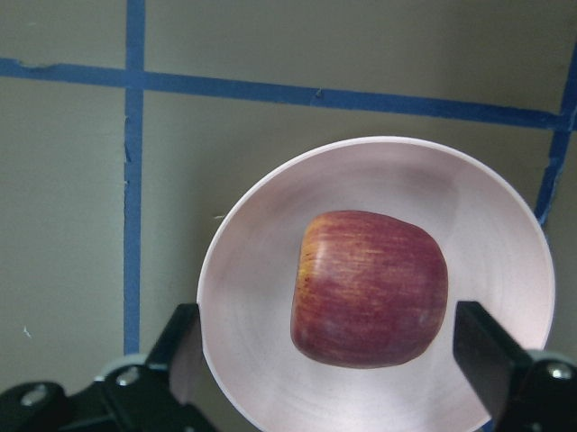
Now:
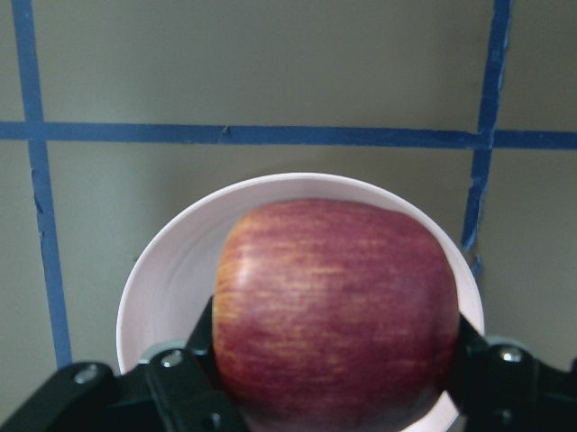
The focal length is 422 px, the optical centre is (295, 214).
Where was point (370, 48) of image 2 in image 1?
[467, 23]
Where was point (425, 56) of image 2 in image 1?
[518, 35]
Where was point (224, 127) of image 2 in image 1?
[318, 90]
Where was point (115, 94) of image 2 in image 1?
[217, 49]
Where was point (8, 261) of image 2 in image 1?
[90, 207]
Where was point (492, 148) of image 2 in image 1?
[571, 131]
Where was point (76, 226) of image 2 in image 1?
[161, 177]
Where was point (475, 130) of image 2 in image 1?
[557, 112]
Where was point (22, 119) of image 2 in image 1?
[123, 66]
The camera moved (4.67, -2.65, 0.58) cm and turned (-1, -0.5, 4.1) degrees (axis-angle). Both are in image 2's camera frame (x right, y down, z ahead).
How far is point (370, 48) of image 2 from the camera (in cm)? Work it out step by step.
Same point in image 1: (467, 23)
Lens distortion: small
Corrected for the turn = (467, 23) rotated by (1, 0.5, -4.1) degrees = (458, 1)
Shift in x = 458 - 370 = 88 px
Pixels from centre = 458 - 295 = 163 px
Depth = (focal length · move right - pixels from centre · move ahead) / shift = (422 · 4.67 - 163 · 0.58) / 88 = (1970.74 - 94.54) / 88 = 1876.2 / 88 = 21.3 cm
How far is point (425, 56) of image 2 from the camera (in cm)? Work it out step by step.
Same point in image 1: (518, 35)
Lens distortion: small
Corrected for the turn = (518, 35) rotated by (1, 0.5, -4.1) degrees = (511, 10)
Shift in x = 511 - 425 = 86 px
Pixels from centre = 511 - 295 = 216 px
Depth = (focal length · move right - pixels from centre · move ahead) / shift = (422 · 4.67 - 216 · 0.58) / 86 = (1970.74 - 125.28) / 86 = 1845.46 / 86 = 21.5 cm
